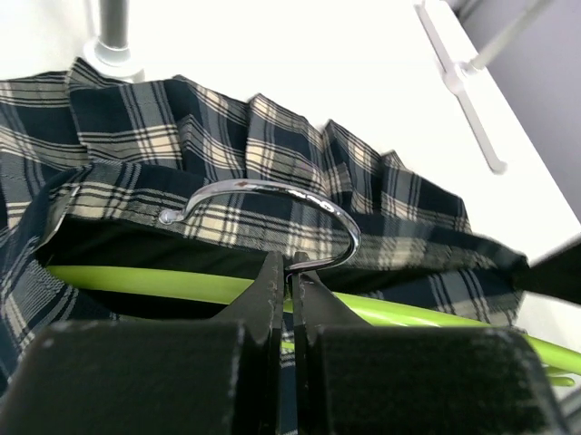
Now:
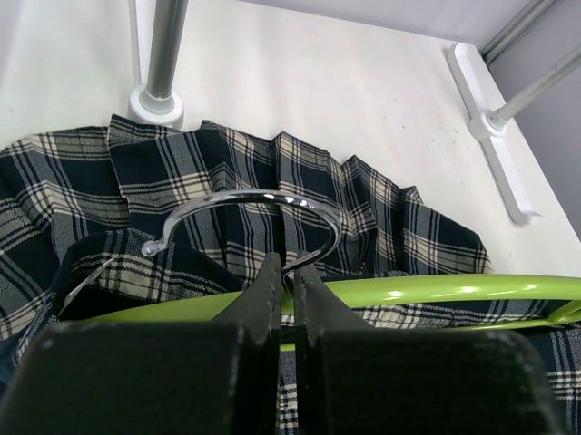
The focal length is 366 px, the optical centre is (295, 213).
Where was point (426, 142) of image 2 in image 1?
[400, 96]
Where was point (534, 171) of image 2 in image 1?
[511, 123]
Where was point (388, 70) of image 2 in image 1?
[359, 26]
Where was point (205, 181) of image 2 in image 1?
[172, 134]
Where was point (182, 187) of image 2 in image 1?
[148, 139]
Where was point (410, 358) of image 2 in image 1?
on the gripper
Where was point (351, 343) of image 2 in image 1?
on the gripper
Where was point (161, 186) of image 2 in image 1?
[124, 136]
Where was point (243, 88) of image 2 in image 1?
[207, 44]
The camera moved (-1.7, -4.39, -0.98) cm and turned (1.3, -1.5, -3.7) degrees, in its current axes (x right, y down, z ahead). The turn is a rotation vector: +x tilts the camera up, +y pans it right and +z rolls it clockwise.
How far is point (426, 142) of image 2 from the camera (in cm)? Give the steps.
Match in image 1: (400, 96)
Lens distortion: small
With the camera's turn undone = (400, 96) rotated by (-1.3, 1.5, 3.7) degrees = (417, 111)
Parallax in y = 111 - 142 = -31 px
Pixels from centre = 111 - 213 = -102 px
Depth = (focal length * move down - pixels from centre * move ahead) / parallax = (366 * (-4.39) - (-102) * (-0.98)) / (-31) = (-1606.74 - 99.96) / (-31) = -1706.7 / (-31) = 55.1 cm
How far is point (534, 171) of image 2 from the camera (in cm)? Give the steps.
Match in image 1: (511, 123)
Lens distortion: small
With the camera's turn undone = (511, 123) rotated by (-1.3, 1.5, 3.7) degrees = (528, 145)
Parallax in y = 145 - 171 = -26 px
Pixels from centre = 145 - 213 = -68 px
Depth = (focal length * move down - pixels from centre * move ahead) / parallax = (366 * (-4.39) - (-68) * (-0.98)) / (-26) = (-1606.74 - 66.64) / (-26) = -1673.38 / (-26) = 64.4 cm
